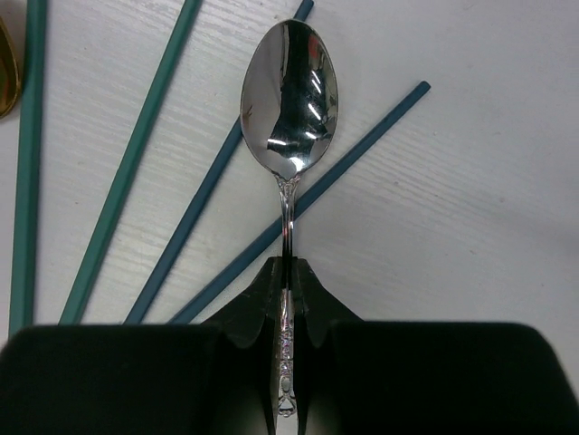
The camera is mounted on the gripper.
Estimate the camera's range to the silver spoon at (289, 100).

12.2 centimeters.

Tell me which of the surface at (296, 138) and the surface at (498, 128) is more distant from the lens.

The surface at (498, 128).

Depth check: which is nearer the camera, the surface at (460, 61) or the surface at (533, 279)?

The surface at (460, 61).

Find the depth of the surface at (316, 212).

15.0 centimeters.

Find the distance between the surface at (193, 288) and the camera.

15.6 centimeters.

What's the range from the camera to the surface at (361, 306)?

16.3 centimeters.

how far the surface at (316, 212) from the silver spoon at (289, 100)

4.9 centimeters.

